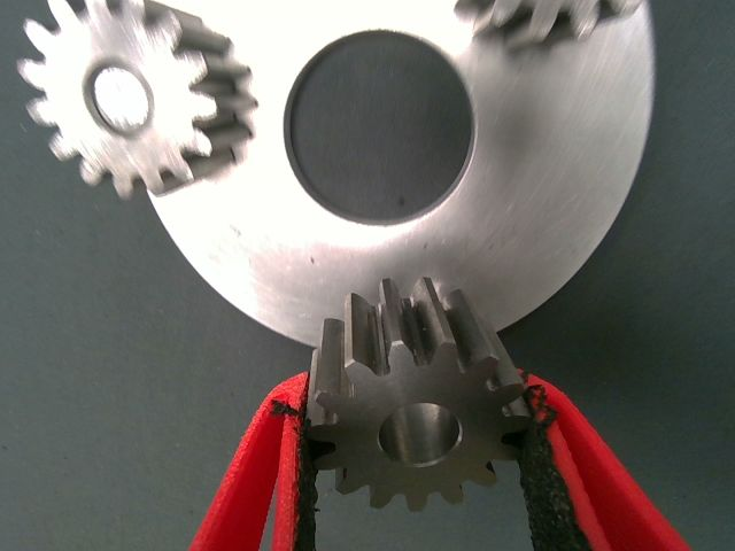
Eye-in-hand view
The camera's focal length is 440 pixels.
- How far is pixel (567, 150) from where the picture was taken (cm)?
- 12 cm
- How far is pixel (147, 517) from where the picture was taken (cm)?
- 19 cm
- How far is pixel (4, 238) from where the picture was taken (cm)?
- 14 cm
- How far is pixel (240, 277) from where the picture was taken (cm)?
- 13 cm
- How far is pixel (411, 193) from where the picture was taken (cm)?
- 13 cm
